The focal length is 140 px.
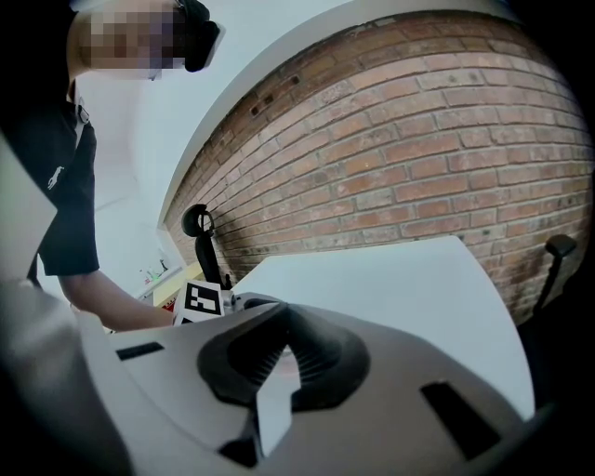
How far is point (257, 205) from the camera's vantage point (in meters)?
0.618

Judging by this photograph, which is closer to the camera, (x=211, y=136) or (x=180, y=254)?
(x=211, y=136)

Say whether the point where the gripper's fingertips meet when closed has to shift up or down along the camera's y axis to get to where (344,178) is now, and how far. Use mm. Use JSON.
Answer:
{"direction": "up", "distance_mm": 234}

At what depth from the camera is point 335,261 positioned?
465 millimetres

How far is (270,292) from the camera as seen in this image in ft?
1.487

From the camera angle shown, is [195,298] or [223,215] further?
[223,215]

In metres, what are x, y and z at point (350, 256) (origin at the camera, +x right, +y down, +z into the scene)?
(0.187, 0.064, 0.459)

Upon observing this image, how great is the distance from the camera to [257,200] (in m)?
0.602

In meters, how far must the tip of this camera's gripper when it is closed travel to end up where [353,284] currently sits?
0.292

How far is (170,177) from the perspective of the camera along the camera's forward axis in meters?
0.668

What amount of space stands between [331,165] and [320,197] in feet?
0.363

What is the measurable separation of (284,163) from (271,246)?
39.2 centimetres

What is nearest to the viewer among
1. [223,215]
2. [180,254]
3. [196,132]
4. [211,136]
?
[196,132]

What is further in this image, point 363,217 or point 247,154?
point 247,154

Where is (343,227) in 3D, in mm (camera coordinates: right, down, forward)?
(168, -35, 474)

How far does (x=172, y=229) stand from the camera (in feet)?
4.907

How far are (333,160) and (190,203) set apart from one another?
3.547 ft

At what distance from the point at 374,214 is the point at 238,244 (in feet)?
2.433

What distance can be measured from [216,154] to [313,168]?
528 mm

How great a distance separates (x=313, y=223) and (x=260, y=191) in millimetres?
264

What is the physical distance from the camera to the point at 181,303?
0.144m

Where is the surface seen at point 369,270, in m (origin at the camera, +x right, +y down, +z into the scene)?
(0.207, 0.091, 0.359)

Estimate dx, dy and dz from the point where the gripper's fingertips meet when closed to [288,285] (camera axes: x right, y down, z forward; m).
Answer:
(-0.014, 0.108, 0.344)

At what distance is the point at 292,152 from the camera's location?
1.440ft

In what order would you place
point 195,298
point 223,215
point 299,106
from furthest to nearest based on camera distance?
point 223,215 > point 299,106 > point 195,298

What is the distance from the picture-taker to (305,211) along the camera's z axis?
518 mm

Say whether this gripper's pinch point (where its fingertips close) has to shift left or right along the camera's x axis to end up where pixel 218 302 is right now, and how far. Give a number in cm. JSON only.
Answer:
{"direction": "left", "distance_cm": 10.5}
